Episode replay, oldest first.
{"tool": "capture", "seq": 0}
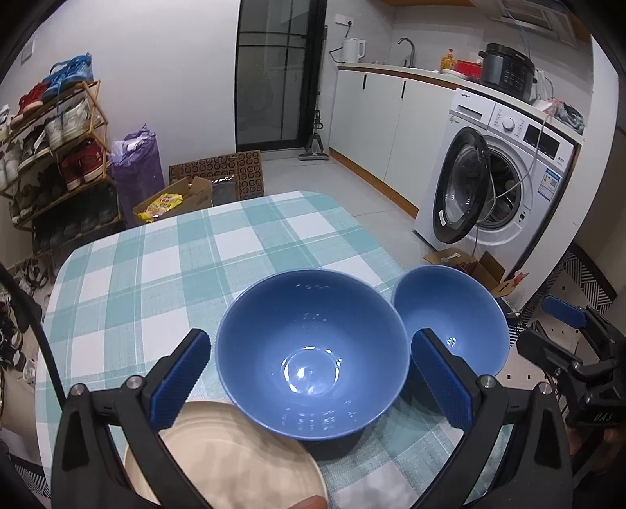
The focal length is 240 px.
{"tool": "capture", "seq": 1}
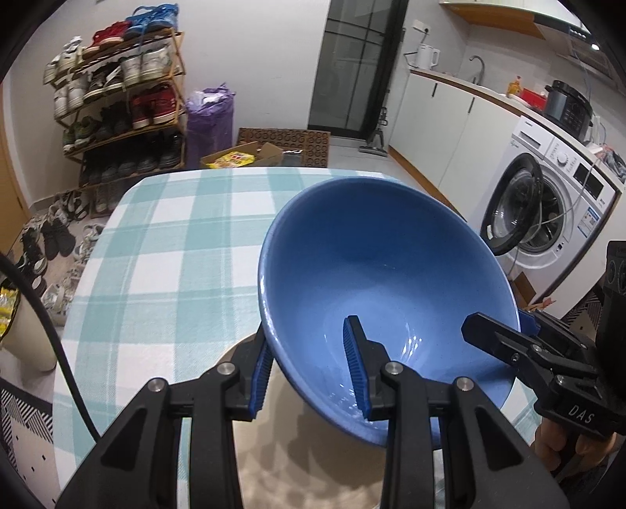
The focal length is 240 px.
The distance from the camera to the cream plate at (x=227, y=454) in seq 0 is 17.5 cm.
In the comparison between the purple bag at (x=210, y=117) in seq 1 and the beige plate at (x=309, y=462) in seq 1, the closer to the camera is the beige plate.
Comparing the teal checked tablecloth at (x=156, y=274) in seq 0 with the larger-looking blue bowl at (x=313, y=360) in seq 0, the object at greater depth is the teal checked tablecloth.
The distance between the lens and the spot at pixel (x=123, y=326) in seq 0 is 26.6 cm.
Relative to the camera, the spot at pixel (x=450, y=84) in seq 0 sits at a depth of 81.6 cm.
